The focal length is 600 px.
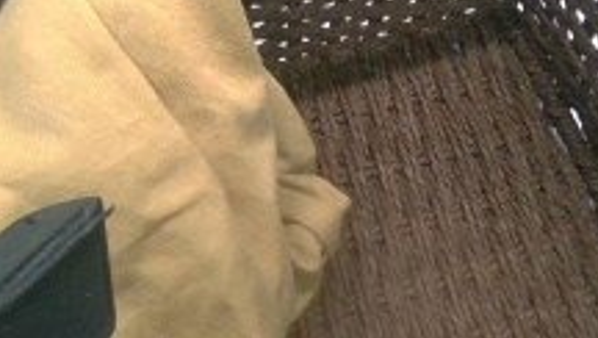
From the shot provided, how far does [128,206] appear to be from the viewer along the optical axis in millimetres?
146

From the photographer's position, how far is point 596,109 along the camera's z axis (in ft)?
0.77

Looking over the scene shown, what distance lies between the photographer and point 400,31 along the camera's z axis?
0.28m

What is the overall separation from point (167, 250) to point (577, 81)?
185 mm

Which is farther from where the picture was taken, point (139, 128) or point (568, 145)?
point (568, 145)

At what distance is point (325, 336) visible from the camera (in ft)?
0.75

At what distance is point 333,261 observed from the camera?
24.1cm

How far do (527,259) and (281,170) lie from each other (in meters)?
0.11

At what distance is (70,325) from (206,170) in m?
0.07

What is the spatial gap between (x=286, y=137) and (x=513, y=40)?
0.14 metres

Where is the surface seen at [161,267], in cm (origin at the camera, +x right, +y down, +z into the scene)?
(-3.4, 2.4, 14.9)

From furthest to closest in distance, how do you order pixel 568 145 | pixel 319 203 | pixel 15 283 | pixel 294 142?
pixel 568 145 → pixel 294 142 → pixel 319 203 → pixel 15 283

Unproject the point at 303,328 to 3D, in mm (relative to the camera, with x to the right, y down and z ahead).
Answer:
(2, 61, 229)

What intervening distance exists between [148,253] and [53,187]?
0.03 metres

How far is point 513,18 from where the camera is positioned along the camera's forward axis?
0.29 meters

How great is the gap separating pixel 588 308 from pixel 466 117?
3.74 inches

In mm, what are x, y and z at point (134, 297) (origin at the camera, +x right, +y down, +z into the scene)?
(-41, 32, 150)

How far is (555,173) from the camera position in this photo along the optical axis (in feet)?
0.83

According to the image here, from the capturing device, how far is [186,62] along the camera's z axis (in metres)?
0.16

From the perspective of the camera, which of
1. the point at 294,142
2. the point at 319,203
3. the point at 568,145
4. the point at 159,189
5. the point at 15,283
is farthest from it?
the point at 568,145

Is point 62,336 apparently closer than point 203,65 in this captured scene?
Yes

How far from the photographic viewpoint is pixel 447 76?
10.96 inches

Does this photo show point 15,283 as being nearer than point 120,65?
Yes
